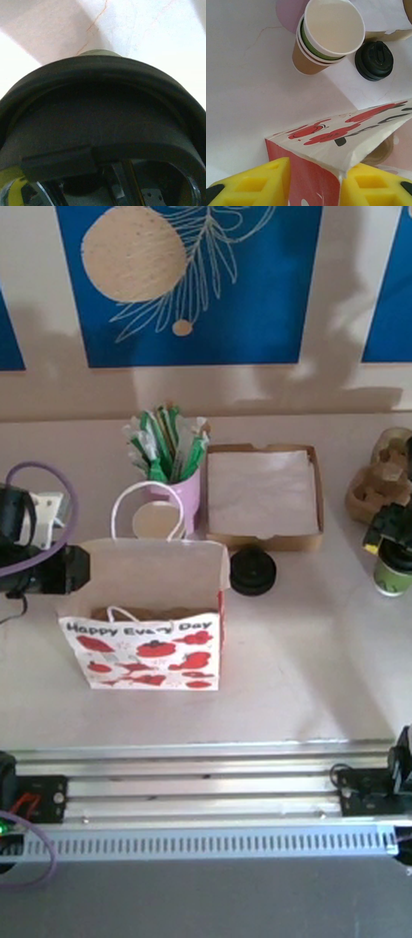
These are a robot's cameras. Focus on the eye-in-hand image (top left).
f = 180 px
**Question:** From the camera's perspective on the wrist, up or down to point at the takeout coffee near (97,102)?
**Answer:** up

